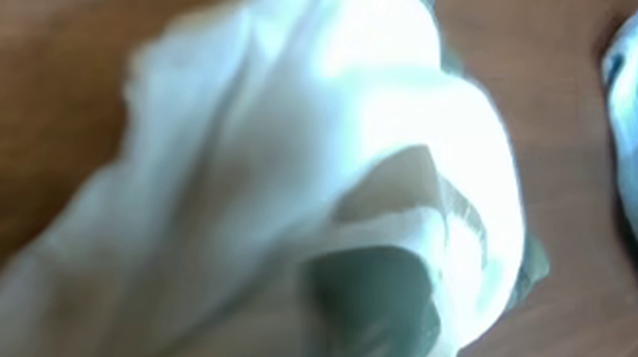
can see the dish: No.
